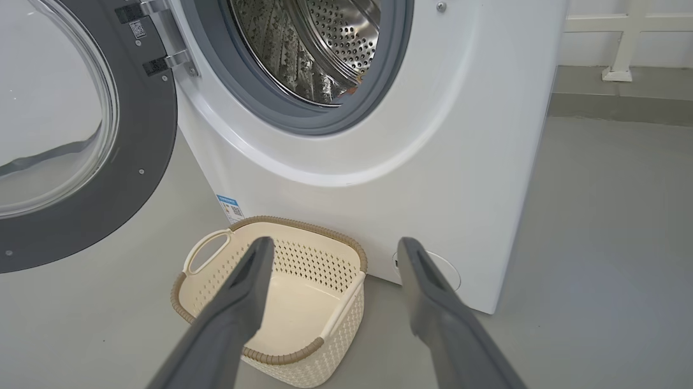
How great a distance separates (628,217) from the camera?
624mm

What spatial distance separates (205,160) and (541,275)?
0.646m

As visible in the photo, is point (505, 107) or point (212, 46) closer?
point (505, 107)

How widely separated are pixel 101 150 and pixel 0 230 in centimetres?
15.5

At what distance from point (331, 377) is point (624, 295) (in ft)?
1.526

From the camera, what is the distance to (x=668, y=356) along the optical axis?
1.342ft

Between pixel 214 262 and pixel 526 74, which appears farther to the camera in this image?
pixel 214 262

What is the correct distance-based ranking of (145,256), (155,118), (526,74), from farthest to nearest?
(145,256) → (155,118) → (526,74)

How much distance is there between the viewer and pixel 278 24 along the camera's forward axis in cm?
62.2

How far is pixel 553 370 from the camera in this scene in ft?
1.370

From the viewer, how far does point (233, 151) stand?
54.0 cm

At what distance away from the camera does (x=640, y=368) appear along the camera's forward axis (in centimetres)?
40.2

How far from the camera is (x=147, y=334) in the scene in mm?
566

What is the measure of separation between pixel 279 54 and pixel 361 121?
0.323 m

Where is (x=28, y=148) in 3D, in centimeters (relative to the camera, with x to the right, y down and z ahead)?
(-38.3, -5.6, 34.0)

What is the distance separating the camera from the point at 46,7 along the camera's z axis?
1.055 feet

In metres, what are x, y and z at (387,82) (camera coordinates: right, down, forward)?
(0.047, -0.126, 0.354)

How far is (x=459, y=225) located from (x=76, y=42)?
52.7 centimetres

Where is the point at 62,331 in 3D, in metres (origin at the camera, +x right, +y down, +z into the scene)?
(-0.600, 0.291, 0.602)

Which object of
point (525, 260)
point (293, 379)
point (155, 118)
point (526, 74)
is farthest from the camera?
point (525, 260)

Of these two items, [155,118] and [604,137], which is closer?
[155,118]

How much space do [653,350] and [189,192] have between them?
1.072 metres

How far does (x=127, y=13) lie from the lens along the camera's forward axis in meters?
0.393
